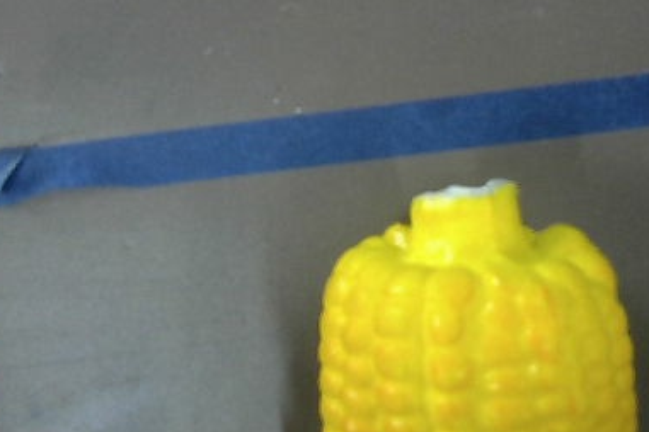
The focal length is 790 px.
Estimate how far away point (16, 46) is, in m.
0.15
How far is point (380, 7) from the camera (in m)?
0.14
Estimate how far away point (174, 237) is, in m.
0.15
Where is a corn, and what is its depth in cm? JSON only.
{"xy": [477, 376], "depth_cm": 11.4}
